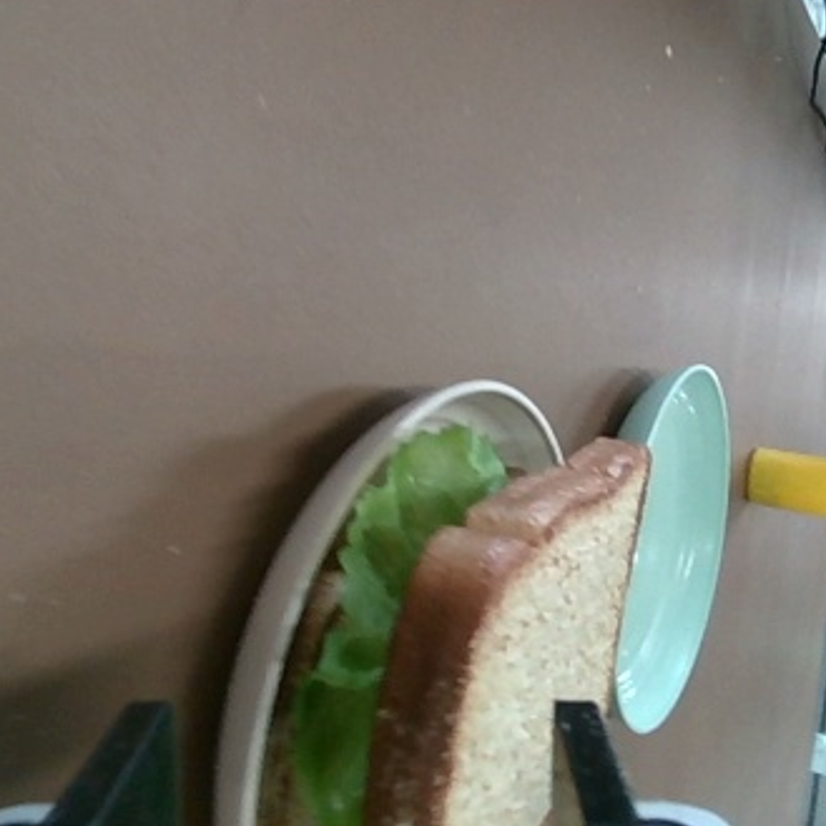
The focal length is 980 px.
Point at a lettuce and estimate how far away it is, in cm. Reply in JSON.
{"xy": [443, 473], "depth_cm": 26.3}
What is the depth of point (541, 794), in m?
0.261
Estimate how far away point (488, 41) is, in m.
0.338
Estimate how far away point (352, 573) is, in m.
0.236
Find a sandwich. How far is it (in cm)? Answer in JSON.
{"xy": [463, 611], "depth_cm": 21.2}
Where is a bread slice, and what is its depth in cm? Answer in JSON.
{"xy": [513, 603], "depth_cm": 22.3}
